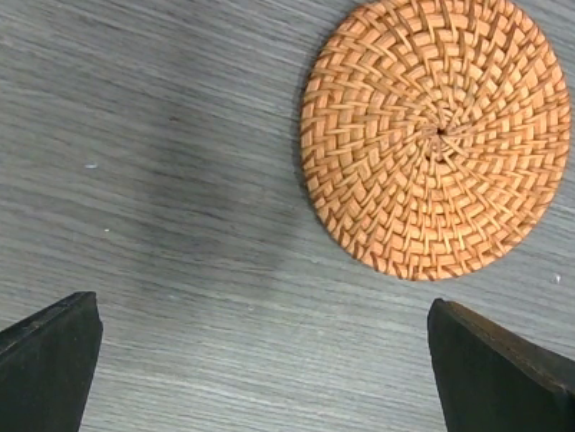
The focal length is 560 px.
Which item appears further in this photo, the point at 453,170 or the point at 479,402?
the point at 453,170

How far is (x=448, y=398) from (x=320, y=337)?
8.4 centimetres

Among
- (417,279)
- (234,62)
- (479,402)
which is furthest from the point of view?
(417,279)

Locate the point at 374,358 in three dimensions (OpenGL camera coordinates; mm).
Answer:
(34, -56, -219)

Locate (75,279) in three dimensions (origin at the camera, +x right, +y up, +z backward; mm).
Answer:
(-73, -22, -189)

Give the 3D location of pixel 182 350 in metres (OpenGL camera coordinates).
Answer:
(-0.038, -0.049, -0.202)

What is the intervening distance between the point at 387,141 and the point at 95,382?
135 mm

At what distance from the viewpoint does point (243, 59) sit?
0.631 ft

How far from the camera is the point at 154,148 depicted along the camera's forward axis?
0.190 metres

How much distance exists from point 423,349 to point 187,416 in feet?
0.316

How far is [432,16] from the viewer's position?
19.9 cm

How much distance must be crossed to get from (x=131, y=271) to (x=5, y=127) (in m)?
0.062

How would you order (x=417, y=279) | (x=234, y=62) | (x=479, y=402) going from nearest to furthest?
1. (x=479, y=402)
2. (x=234, y=62)
3. (x=417, y=279)

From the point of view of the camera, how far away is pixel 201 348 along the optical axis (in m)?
0.203

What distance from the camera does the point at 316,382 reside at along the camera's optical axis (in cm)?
21.5

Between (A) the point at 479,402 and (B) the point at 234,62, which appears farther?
(B) the point at 234,62

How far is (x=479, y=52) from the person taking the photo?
20.4 centimetres

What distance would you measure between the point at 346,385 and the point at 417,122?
0.103 m

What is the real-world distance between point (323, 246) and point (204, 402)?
0.073 m

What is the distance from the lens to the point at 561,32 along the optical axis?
0.217 metres

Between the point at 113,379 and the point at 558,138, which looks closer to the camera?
the point at 113,379

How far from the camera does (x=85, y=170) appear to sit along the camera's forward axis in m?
0.185

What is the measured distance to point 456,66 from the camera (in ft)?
0.669
